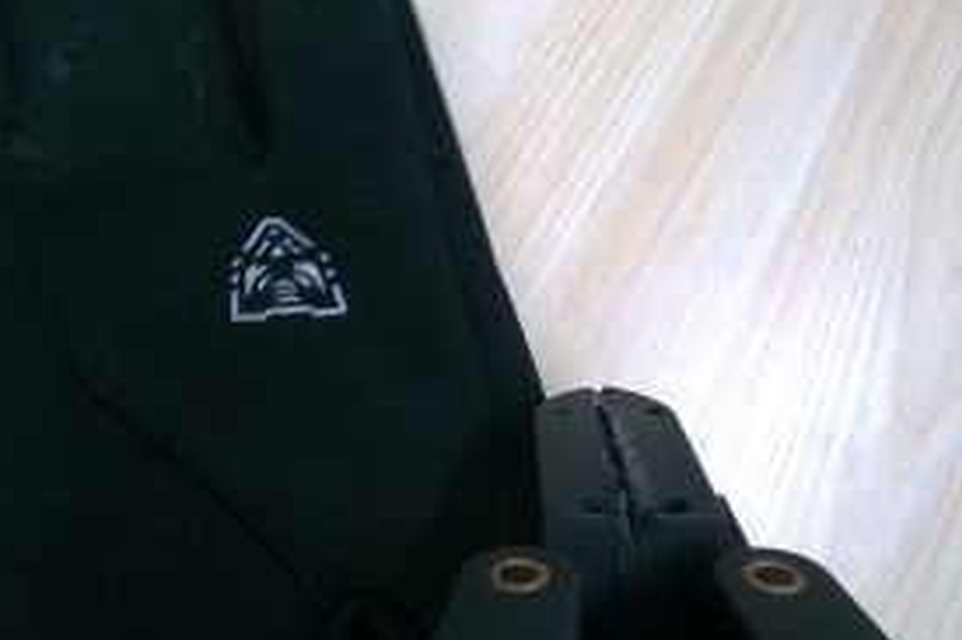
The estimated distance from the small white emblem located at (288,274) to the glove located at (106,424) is 2.9 cm.
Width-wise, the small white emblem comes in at 1.3 cm.
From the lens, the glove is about 9.2 cm away.
